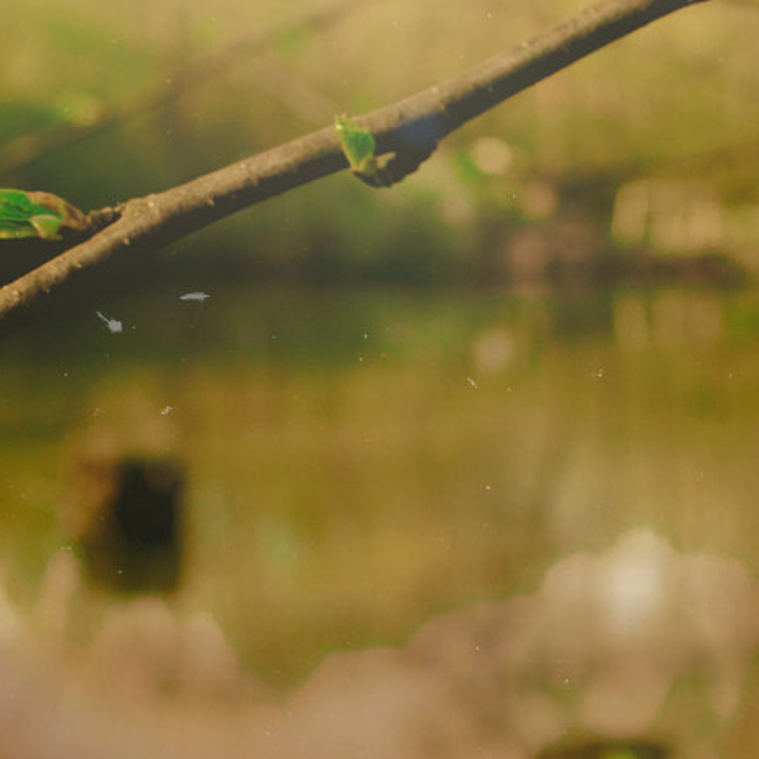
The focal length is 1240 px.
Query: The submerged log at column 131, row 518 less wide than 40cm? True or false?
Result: true
